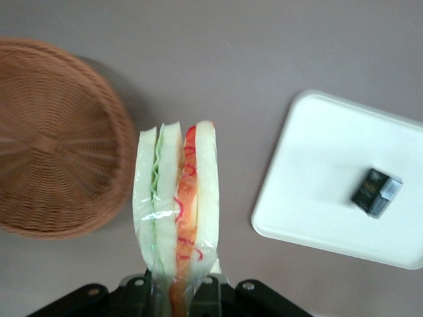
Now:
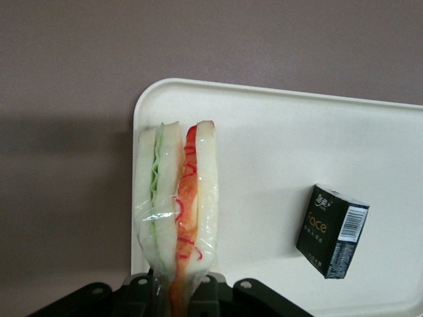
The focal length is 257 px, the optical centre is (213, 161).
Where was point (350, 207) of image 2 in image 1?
[393, 181]
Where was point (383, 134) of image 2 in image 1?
out of view
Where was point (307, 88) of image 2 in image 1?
[385, 111]
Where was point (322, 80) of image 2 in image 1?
[395, 109]
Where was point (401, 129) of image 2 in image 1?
out of view
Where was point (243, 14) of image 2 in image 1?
[362, 65]
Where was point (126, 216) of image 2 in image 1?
[268, 158]
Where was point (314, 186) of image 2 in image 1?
[372, 168]
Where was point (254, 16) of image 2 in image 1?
[367, 67]
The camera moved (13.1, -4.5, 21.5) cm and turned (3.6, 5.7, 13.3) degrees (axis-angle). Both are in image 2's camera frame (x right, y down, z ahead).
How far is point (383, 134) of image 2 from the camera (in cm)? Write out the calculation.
Match in image 1: out of view, so can't triangulate
Estimated depth ≈ 27.6 cm
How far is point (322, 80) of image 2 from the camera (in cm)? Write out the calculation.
Match in image 1: (395, 109)
Lens distortion: small
Corrected for the turn = (395, 109) rotated by (-3.6, -5.7, -13.3) degrees = (344, 93)
Shift in x = 344 - 322 = 22 px
Pixels from centre = 344 - 213 = 131 px
Depth = (focal length × move right - pixels from centre × move ahead) / shift = (257 × 13.1 - 131 × 21.5) / 22 = (3366.7 - 2816.5) / 22 = 550.2 / 22 = 25.0 cm
